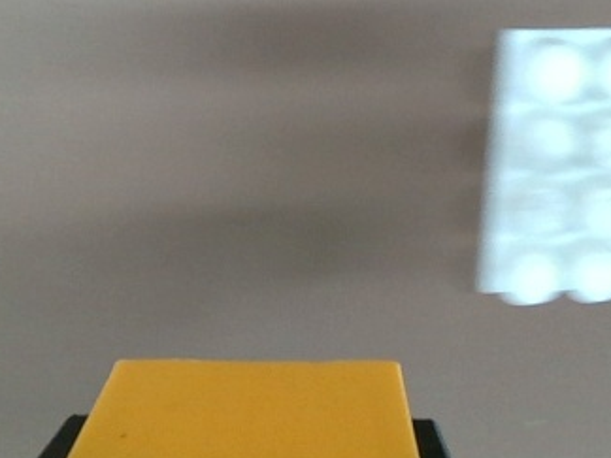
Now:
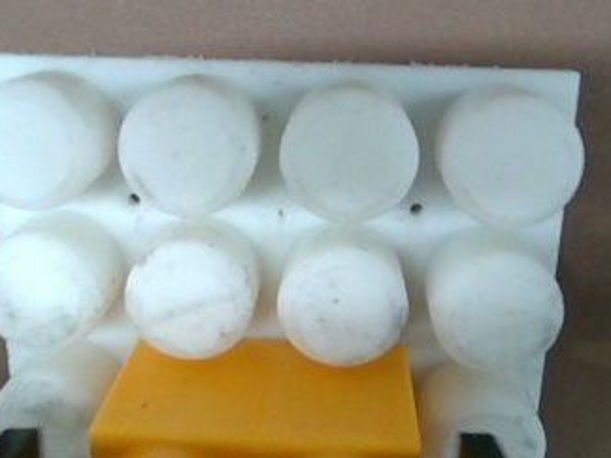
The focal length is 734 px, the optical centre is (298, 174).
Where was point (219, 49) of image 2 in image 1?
out of view
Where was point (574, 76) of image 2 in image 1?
out of view
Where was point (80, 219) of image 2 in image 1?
[558, 107]
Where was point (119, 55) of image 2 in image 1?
[578, 22]
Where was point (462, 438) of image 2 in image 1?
on the gripper
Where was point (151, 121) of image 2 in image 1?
out of view
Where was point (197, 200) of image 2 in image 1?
out of view
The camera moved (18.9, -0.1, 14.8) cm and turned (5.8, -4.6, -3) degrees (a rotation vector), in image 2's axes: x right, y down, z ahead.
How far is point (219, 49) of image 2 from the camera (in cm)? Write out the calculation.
In image 1: out of view, so can't triangulate
Estimated depth: about 16.1 cm
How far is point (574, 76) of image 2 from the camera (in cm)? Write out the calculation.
In image 1: out of view, so can't triangulate
Estimated depth: about 15.6 cm
